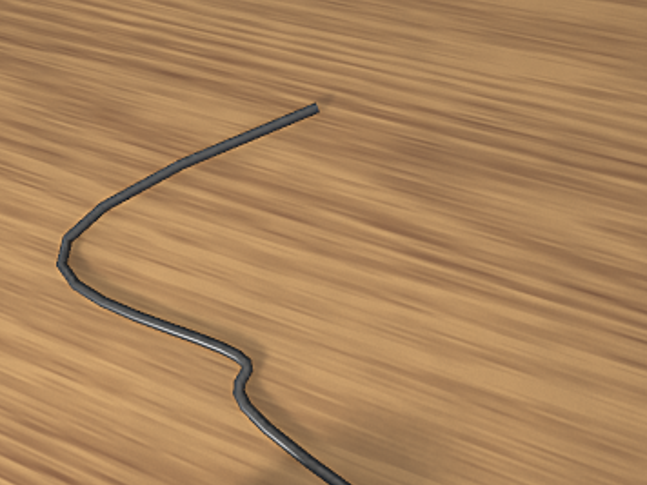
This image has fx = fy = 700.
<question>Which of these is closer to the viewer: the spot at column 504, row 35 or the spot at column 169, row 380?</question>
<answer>The spot at column 169, row 380.</answer>
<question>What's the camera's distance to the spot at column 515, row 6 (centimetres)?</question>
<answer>32.4 centimeters.</answer>
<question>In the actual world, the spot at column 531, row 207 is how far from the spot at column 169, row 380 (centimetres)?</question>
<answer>16.1 centimeters.</answer>
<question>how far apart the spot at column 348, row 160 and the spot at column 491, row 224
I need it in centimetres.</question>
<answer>6.7 centimeters.</answer>
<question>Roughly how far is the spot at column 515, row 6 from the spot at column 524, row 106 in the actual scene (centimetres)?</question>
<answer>5.4 centimeters.</answer>
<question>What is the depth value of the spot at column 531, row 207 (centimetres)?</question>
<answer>28.3 centimeters.</answer>
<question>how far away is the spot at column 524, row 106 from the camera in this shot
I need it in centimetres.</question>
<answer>30.2 centimeters.</answer>
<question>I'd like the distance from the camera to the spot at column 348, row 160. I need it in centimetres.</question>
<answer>30.4 centimeters.</answer>
